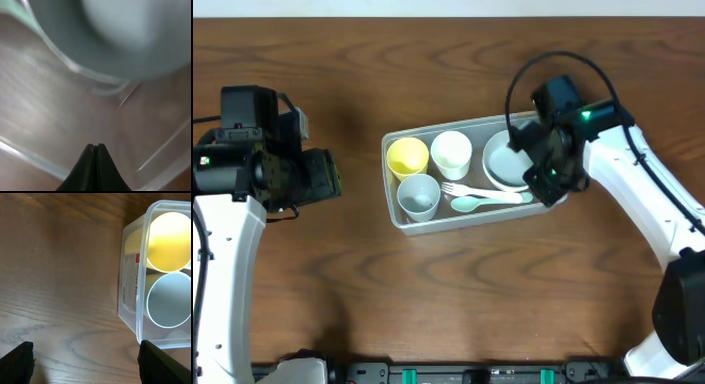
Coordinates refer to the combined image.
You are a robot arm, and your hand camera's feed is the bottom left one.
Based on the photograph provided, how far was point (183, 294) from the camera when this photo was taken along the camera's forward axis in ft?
0.862

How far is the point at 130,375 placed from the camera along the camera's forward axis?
35.0 centimetres

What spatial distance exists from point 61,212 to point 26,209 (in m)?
0.053

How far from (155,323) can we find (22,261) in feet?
0.718

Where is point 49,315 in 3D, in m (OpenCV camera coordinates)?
(-0.078, 0.045, 0.288)

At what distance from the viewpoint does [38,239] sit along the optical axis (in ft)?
0.871

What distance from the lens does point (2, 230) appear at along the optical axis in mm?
249

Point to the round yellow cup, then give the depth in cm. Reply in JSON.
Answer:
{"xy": [171, 241], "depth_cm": 26.6}

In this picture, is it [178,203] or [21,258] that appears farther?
[21,258]

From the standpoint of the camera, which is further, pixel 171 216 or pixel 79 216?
pixel 79 216

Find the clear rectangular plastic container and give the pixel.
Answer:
(130,299)

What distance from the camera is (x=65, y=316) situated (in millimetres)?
295

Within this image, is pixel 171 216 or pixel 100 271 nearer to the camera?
pixel 171 216

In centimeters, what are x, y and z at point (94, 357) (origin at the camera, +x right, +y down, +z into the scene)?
(-0.3, 12.8, 32.2)

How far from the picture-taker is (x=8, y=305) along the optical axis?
0.267 m

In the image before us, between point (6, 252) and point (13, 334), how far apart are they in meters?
0.134

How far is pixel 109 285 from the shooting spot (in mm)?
308

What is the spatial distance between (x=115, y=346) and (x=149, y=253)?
0.589ft

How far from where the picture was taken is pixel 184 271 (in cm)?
34.4
